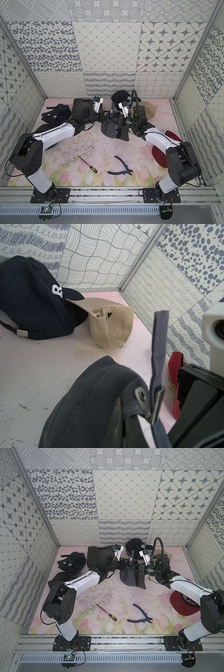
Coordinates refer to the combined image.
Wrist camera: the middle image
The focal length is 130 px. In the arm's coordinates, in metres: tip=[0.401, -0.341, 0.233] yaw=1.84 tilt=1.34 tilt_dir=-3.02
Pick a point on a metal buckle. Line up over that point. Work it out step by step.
Metal buckle: pixel (158, 406)
Spot straight below the gripper: (123, 404)
Gap right in the image ≈ 0.009 m
Gap up in the image ≈ -0.007 m
Image right, in the arm's axes = (cos(yaw), sin(yaw)) = (cos(1.84), sin(1.84)) = (-0.266, 0.964)
Image up, in the arm's axes = (-sin(yaw), cos(yaw)) = (-0.964, -0.266)
Move = gap right * image right + gap up * image up = 0.009 * (-0.266, 0.964) + (-0.007) * (-0.964, -0.266) = (0.004, 0.011) m
Goal = tip + move = (0.401, -0.341) + (0.004, 0.011) = (0.405, -0.330) m
Length of the move = sqrt(0.004^2 + 0.011^2) = 0.012 m
Lined up before the move (within 0.02 m)? 0.012 < 0.02, so yes
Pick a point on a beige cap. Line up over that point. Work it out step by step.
Beige cap: pixel (111, 326)
Spot straight below the gripper: (123, 404)
Gap right in the image ≈ 0.059 m (measured in the arm's xy plane; from this camera angle, the point appears left of the landing spot)
Gap up in the image ≈ 0.301 m
Image right, in the arm's axes = (cos(yaw), sin(yaw)) = (cos(1.84), sin(1.84)) = (-0.266, 0.964)
Image up, in the arm's axes = (-sin(yaw), cos(yaw)) = (-0.964, -0.266)
Move = gap right * image right + gap up * image up = 0.059 * (-0.266, 0.964) + 0.301 * (-0.964, -0.266) = (-0.306, -0.023) m
Goal = tip + move = (0.401, -0.341) + (-0.306, -0.023) = (0.095, -0.364) m
Length of the move = sqrt((-0.306)^2 + (-0.023)^2) = 0.307 m
Lined up before the move (within 0.02 m)? 0.307 >= 0.02, so no
